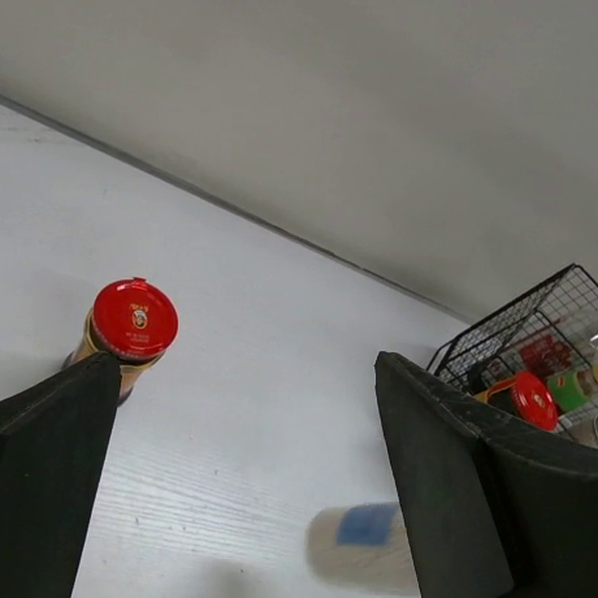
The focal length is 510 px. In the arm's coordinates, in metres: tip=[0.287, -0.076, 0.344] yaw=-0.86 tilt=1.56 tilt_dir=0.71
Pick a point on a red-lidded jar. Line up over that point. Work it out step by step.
Red-lidded jar: at (130, 324)
Spot straight below the gripper: (39, 567)
Gap right in the picture ≈ 0.004 m
Gap up in the picture ≈ 0.140 m
Picture right, in the arm's axes = (cos(yaw), sin(yaw)) = (cos(-0.86), sin(-0.86)) = (0.652, -0.758)
Picture up, in the arm's axes = (-sin(yaw), cos(yaw)) = (0.758, 0.652)
Move = gap right × picture right + gap up × picture up = 0.004 × (0.652, -0.758) + 0.140 × (0.758, 0.652) = (0.109, 0.088) m
Target = tip + move = (0.287, -0.076) + (0.109, 0.088) = (0.396, 0.012) m
Length of the move = √(0.109² + 0.088²) = 0.140 m
Lined up already (within 0.02 m)? 0.140 ≥ 0.02, so no
